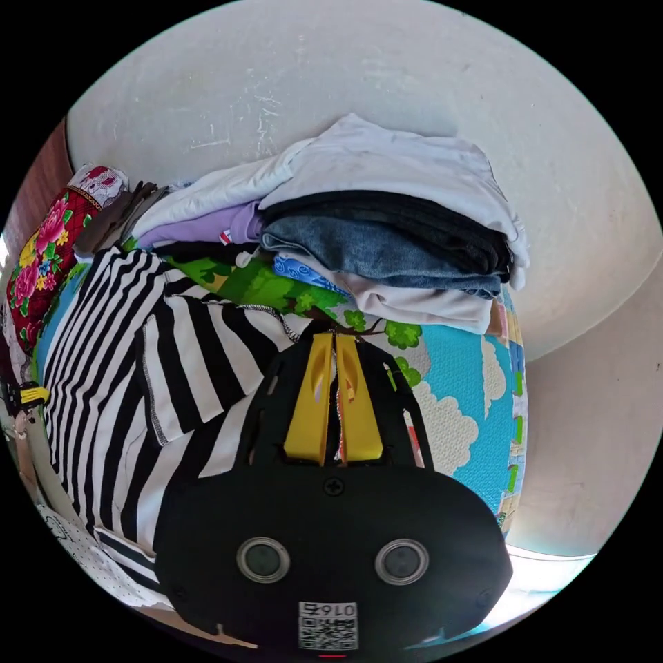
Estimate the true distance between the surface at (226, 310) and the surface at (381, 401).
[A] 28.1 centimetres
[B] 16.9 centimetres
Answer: [A]
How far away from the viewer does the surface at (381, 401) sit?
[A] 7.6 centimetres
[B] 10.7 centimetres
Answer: [A]
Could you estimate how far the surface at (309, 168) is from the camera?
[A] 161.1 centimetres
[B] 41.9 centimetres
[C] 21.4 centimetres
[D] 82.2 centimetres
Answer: [C]
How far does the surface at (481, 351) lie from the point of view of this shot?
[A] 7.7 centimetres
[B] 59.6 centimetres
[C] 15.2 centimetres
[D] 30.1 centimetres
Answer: [D]
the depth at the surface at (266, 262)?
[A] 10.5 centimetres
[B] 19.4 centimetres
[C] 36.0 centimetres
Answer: [C]
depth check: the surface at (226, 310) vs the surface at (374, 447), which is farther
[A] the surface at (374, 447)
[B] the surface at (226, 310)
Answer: [B]
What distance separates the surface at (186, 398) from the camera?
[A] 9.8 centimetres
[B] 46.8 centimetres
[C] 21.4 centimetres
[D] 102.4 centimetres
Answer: [C]
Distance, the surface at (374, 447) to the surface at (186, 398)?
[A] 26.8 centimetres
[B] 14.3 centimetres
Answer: [A]
